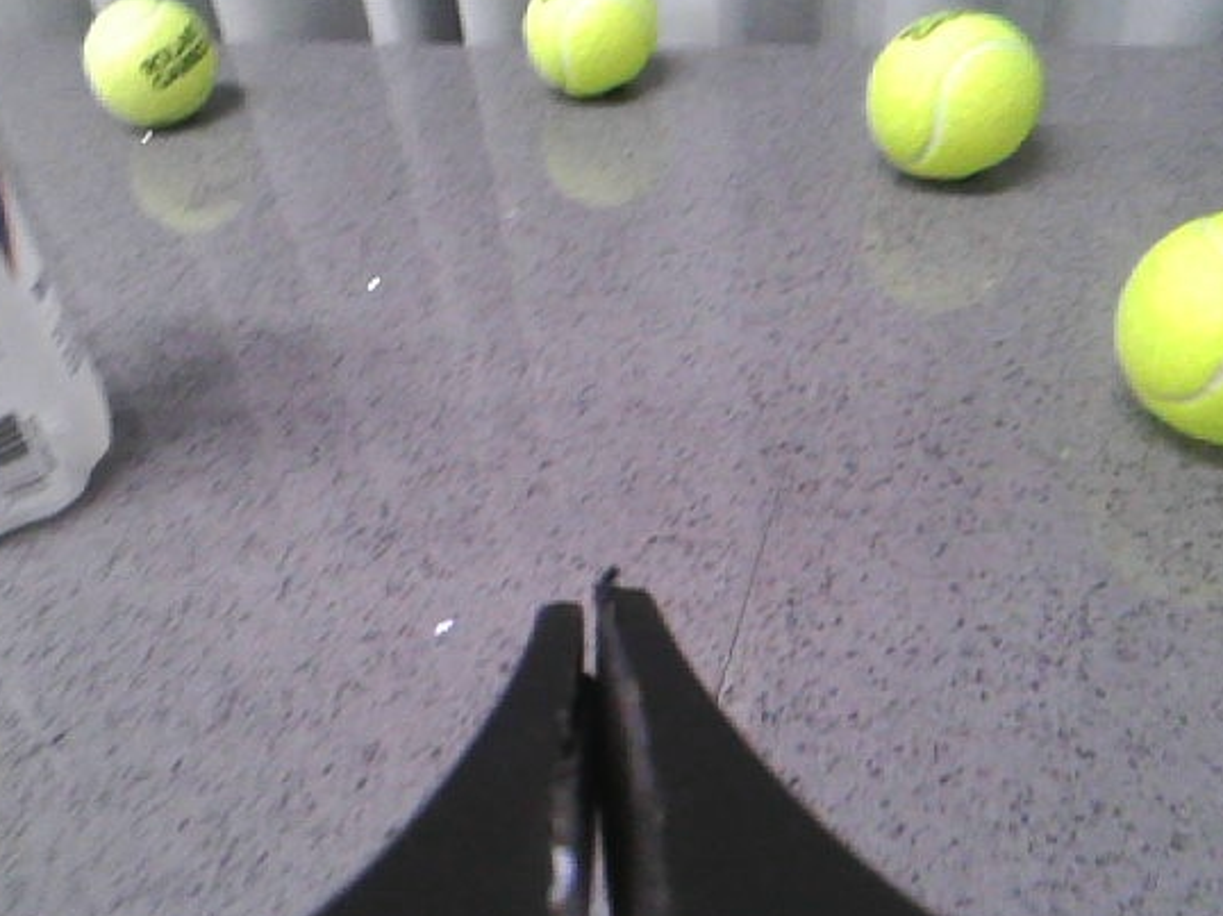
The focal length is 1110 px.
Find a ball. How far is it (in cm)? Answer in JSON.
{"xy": [955, 82], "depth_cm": 41.9}
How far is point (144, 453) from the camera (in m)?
0.38
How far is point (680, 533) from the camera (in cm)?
31.4
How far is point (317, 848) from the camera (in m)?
0.25
